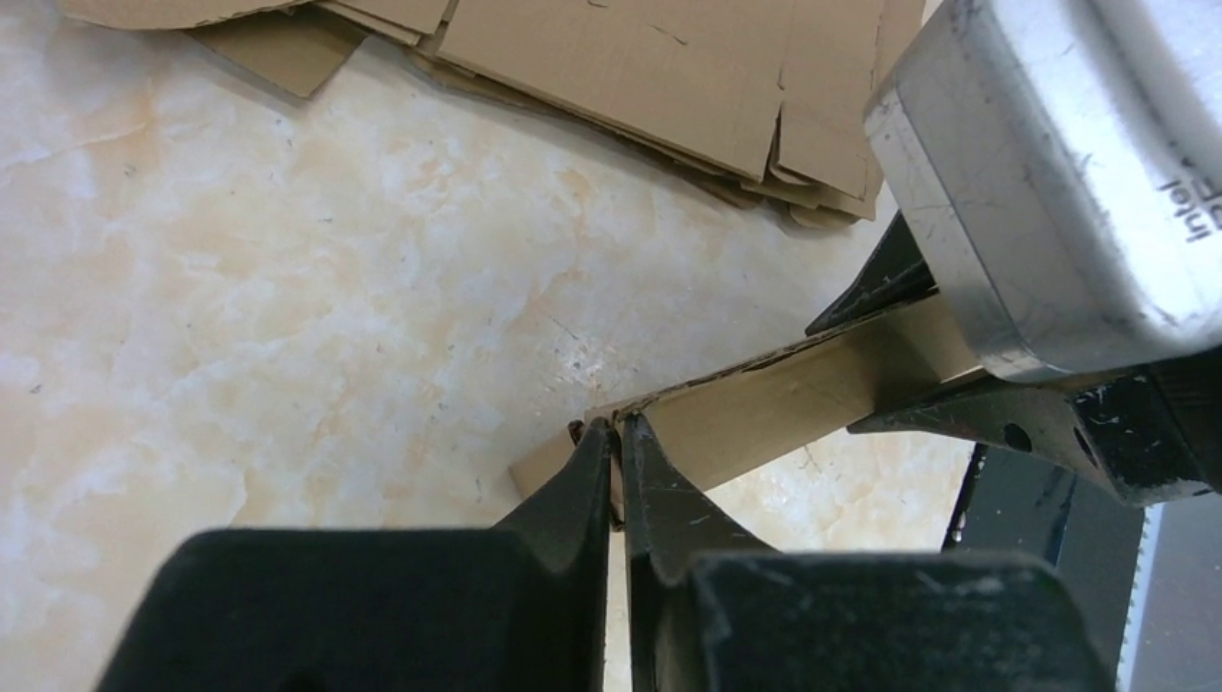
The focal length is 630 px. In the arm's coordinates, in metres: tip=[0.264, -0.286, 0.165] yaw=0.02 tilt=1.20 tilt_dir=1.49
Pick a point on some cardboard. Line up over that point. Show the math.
Cardboard: pixel (744, 414)
Going straight down, the gripper lands at: (540, 487)
Gap right in the image ≈ 0.041 m
Gap up in the image ≈ 0.009 m
Image right, in the arm's axes = (cos(yaw), sin(yaw)) = (cos(0.02), sin(0.02)) = (1.000, 0.020)
Image up, in the arm's axes = (-sin(yaw), cos(yaw)) = (-0.020, 1.000)
Move = gap right × image right + gap up × image up = 0.041 × (1.000, 0.020) + 0.009 × (-0.020, 1.000) = (0.041, 0.010) m
Goal = tip + move = (0.264, -0.286) + (0.041, 0.010) = (0.305, -0.276) m
Distance to move = √(0.041² + 0.010²) = 0.042 m
Already lined up (within 0.02 m)? 0.042 ≥ 0.02, so no
